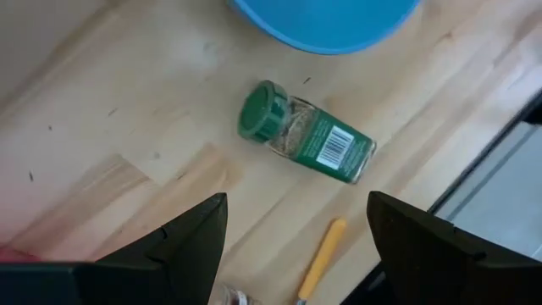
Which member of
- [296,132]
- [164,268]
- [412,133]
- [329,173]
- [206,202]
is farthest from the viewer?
[412,133]

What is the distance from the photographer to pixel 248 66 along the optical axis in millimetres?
202

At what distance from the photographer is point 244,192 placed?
23.5 centimetres

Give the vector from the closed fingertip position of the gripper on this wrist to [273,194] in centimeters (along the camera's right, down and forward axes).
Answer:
(-1.0, 1.6, 13.9)

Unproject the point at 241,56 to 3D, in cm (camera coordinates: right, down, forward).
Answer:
(-2.3, -7.1, 19.8)

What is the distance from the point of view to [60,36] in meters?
0.153

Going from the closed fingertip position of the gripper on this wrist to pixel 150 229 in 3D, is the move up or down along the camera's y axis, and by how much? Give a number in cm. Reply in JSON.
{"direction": "down", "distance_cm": 3.8}

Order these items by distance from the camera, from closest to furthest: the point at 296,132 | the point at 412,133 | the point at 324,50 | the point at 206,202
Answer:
the point at 206,202, the point at 324,50, the point at 296,132, the point at 412,133

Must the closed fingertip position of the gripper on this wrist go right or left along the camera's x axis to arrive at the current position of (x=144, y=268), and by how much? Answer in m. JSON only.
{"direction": "left", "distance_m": 0.035}

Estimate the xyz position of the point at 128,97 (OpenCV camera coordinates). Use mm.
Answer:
(-94, -37, 176)

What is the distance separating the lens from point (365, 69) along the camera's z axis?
0.806 feet

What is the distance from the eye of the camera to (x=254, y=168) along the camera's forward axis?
9.11 inches

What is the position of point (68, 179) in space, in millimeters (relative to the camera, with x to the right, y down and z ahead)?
(-134, 16, 177)

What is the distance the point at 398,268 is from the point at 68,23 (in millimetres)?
201

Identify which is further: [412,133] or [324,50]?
[412,133]

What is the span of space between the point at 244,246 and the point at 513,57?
1.265 ft

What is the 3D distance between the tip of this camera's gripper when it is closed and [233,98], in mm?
120

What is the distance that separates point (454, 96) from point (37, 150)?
0.382m

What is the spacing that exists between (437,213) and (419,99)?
0.172 metres

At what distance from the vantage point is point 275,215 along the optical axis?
10.12 inches

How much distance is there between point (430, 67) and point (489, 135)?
0.541ft

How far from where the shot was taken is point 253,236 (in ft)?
0.834

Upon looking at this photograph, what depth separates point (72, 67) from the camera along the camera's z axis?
0.523 ft

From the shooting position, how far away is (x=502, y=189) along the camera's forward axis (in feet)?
1.370

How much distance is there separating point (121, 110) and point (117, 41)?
0.042 meters

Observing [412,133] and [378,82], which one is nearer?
[378,82]

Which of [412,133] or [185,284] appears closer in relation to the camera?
[185,284]
